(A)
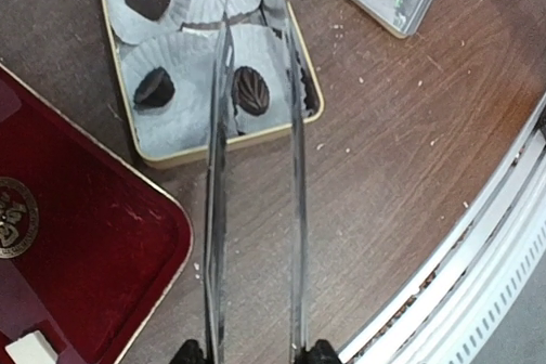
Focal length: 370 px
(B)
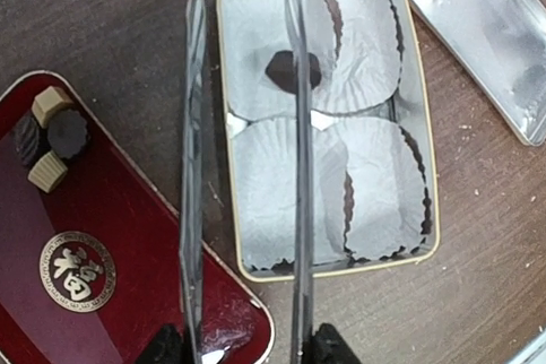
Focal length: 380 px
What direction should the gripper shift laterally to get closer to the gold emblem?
Left.

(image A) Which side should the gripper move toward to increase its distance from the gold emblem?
Right.

